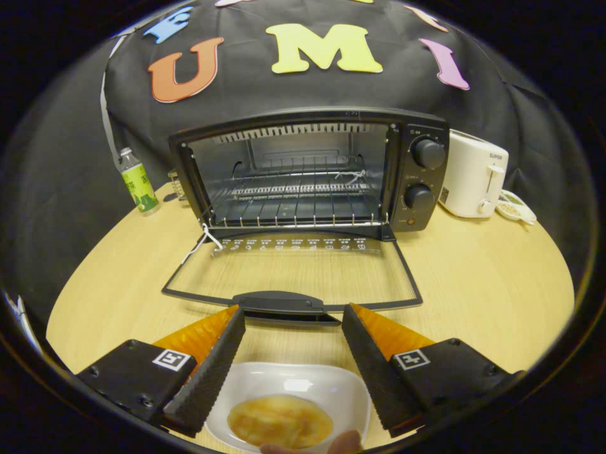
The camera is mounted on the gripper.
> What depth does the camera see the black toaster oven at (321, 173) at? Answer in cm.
38.0 centimeters
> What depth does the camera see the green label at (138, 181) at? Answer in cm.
34.2 centimeters
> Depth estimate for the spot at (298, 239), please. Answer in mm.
291 millimeters
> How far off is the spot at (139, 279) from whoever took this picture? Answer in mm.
232 millimeters
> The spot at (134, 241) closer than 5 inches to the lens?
no
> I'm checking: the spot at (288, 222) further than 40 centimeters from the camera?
no
